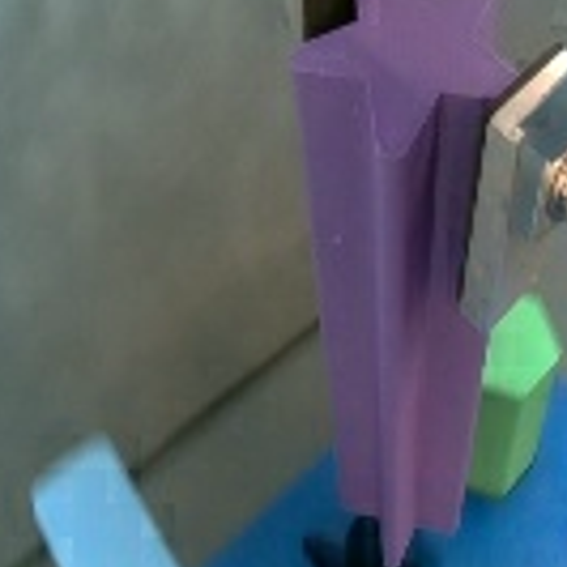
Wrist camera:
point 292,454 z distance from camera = 0.34 m.
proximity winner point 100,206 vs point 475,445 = Point 475,445.
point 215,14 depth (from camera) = 0.36 m.
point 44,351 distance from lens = 0.32 m.
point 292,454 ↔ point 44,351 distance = 0.12 m.
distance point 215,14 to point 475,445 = 0.22 m.
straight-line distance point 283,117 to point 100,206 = 0.10 m.
